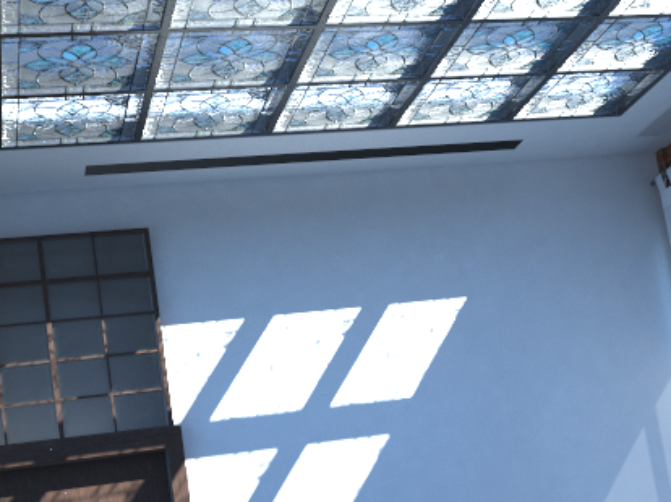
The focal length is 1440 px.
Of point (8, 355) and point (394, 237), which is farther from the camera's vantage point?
point (394, 237)

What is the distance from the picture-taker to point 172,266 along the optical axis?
9216 millimetres

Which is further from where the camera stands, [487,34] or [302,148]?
[302,148]

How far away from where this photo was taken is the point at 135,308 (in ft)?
29.7

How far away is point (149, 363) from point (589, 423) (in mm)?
2937

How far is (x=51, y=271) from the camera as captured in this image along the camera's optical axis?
9.00 m

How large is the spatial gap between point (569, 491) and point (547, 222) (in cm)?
186

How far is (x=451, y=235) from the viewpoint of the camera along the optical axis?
381 inches

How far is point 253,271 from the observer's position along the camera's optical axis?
9321 millimetres

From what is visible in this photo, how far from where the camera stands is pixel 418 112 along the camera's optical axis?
28.6ft

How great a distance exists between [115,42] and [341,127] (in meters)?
1.99

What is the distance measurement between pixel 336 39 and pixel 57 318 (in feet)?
8.83

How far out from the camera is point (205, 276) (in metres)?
9.24

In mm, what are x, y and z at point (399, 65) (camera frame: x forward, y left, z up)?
(7936, -355, 1013)

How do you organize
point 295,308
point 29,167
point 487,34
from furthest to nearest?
point 295,308 > point 29,167 > point 487,34

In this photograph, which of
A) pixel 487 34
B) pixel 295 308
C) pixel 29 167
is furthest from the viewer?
pixel 295 308

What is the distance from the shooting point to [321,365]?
9243 millimetres

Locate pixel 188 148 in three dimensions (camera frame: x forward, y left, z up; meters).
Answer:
(8.74, 0.87, 0.61)

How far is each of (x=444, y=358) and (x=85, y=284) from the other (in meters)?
2.35

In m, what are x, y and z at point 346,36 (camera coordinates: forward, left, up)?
(7.45, -0.06, 1.09)

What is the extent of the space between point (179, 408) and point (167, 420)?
120mm

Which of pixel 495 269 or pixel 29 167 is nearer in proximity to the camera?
pixel 29 167

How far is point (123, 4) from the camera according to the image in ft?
22.1
